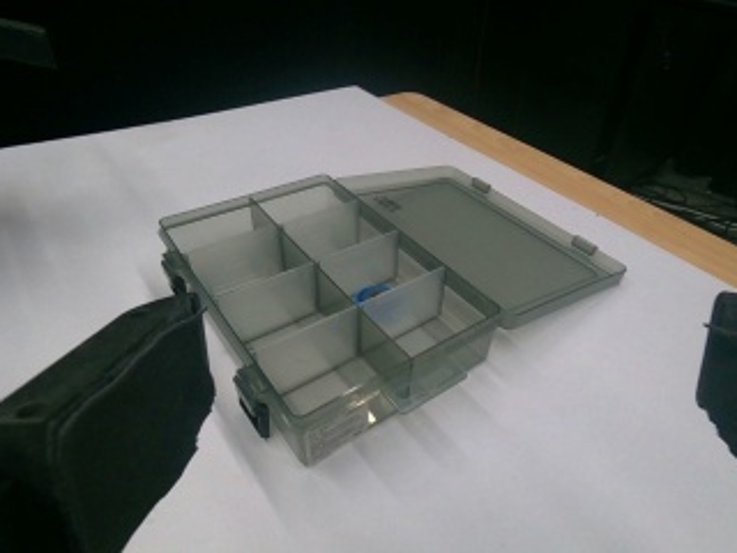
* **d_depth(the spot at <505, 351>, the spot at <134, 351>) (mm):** 240
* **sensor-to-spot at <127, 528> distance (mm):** 69
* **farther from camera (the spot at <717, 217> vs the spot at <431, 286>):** spot at <717, 217>
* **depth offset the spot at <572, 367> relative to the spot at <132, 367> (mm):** 231
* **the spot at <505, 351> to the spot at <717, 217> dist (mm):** 1654
